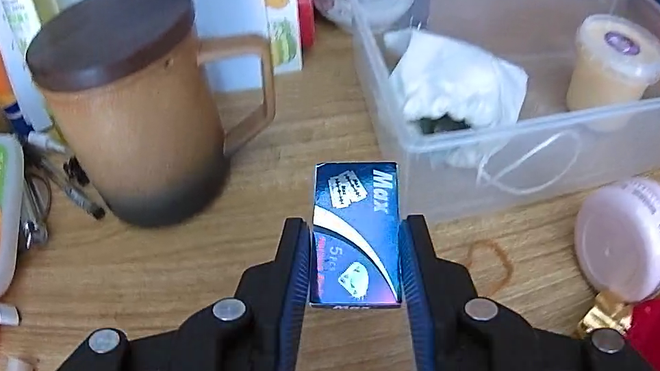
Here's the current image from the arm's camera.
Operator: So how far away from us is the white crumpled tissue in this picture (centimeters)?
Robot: 24.1
